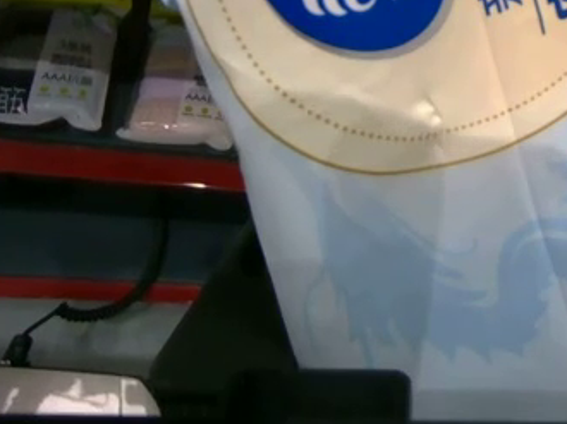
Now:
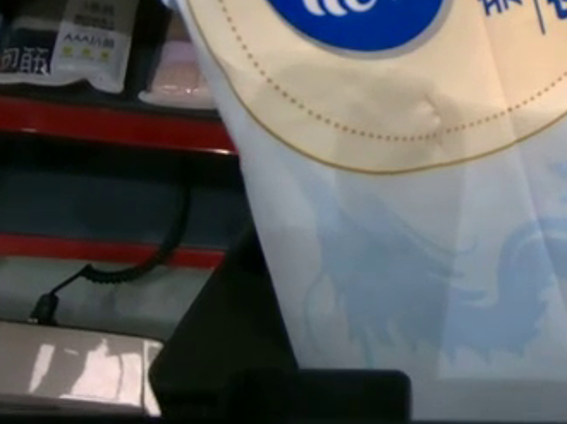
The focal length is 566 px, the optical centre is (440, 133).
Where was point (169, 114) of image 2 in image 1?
[146, 150]
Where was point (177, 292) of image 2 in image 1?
[155, 328]
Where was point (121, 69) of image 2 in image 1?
[99, 106]
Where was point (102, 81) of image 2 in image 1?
[79, 119]
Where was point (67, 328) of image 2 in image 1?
[42, 369]
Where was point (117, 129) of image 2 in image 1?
[95, 167]
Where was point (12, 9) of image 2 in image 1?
out of view
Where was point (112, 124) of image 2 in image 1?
[90, 162]
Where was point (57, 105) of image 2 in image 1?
[34, 144]
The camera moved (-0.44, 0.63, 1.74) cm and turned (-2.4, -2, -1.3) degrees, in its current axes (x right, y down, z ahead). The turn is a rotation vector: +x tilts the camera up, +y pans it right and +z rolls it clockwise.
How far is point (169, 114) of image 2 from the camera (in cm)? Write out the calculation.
In image 1: (146, 150)
Lens distortion: small
Corrected for the turn = (146, 150) rotated by (2.4, 2, 1.3) degrees = (171, 120)
Parallax in y = 120 - 114 = 6 px, too small to triangulate
Estimated depth ≈ 66.2 cm
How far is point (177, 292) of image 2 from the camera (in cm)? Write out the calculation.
In image 1: (155, 328)
Lens distortion: small
Corrected for the turn = (155, 328) rotated by (2.4, 2, 1.3) degrees = (179, 293)
Parallax in x = 179 - 177 = 2 px, too small to triangulate
Estimated depth ≈ 101.7 cm
